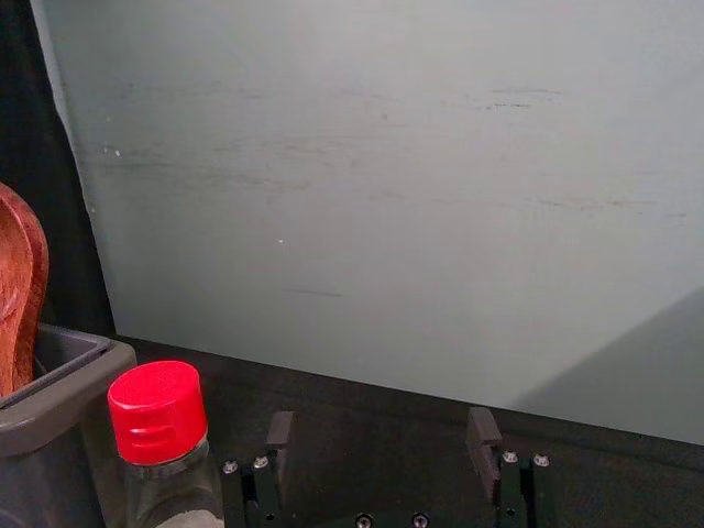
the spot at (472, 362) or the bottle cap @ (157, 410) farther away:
the spot at (472, 362)
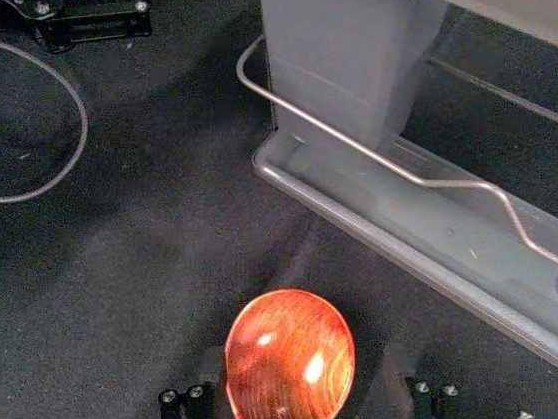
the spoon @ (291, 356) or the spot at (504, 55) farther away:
the spot at (504, 55)
